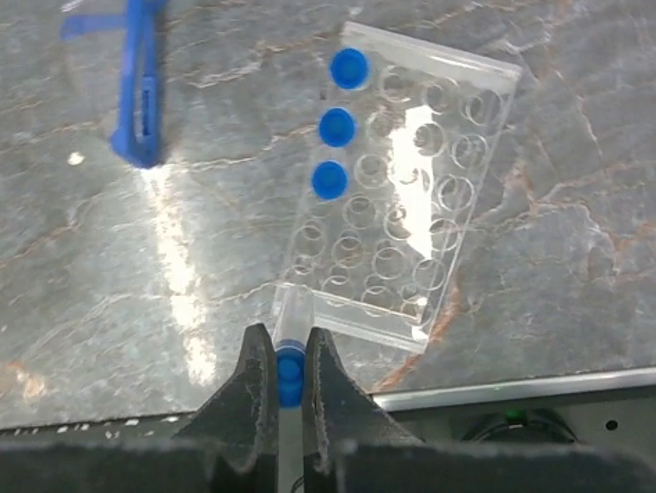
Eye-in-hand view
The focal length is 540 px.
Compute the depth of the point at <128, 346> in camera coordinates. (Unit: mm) Around 299 millimeters
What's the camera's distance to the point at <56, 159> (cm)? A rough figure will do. Around 27 centimeters
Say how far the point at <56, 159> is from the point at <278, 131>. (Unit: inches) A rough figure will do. Around 5 inches
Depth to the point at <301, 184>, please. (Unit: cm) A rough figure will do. Around 27 centimeters
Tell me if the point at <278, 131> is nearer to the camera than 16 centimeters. Nope
